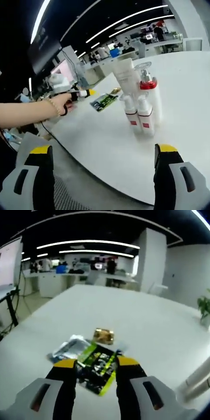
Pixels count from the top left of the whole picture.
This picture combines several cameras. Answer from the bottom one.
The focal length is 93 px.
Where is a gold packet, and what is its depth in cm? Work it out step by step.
Position in the image: (103, 336)
Edges: (93, 334), (113, 338)
Size in pixels = √((113 − 93)² + (338 − 334)²) = 20 px
Real size ≈ 6.3 cm
Depth = focal length × real size ÷ size in pixels = 93 × 6.3 ÷ 20 = 29.3 cm
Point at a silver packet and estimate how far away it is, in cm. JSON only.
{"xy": [67, 348], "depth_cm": 22.9}
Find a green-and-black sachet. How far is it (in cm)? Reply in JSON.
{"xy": [96, 369], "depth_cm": 18.2}
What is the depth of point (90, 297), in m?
0.606
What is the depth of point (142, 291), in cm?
250.8
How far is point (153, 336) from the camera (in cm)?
29.4
